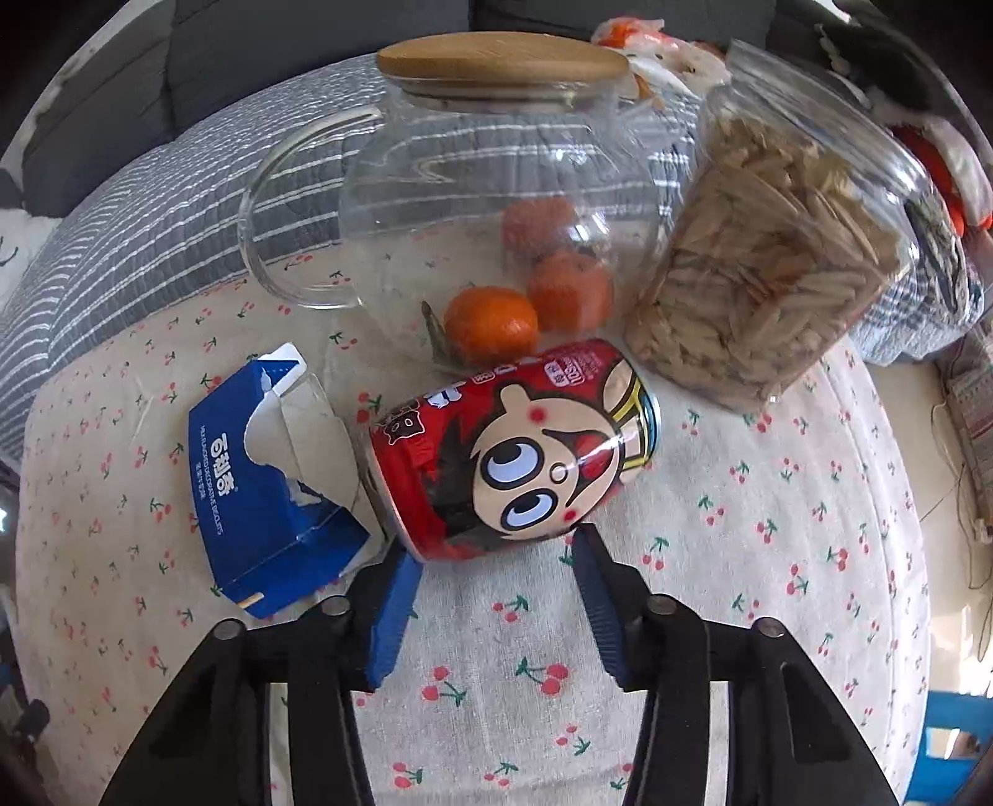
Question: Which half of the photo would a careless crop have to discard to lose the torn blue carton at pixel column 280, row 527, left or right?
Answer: Left

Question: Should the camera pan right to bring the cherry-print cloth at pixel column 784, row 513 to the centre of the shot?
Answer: Yes

